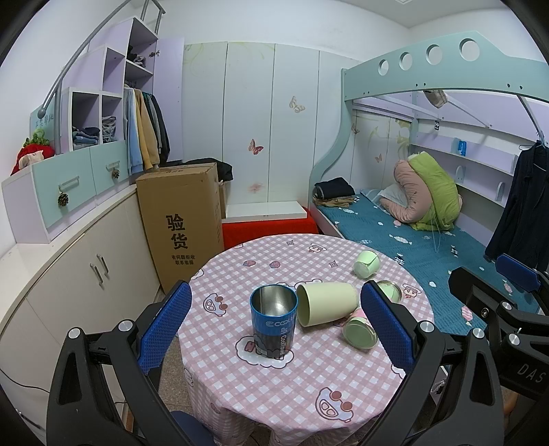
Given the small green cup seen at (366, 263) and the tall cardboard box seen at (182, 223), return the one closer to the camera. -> small green cup
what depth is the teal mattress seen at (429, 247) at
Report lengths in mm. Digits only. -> 1123
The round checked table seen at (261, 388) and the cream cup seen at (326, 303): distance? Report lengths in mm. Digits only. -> 178
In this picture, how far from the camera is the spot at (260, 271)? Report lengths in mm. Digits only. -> 522
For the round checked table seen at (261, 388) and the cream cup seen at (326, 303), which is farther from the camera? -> cream cup
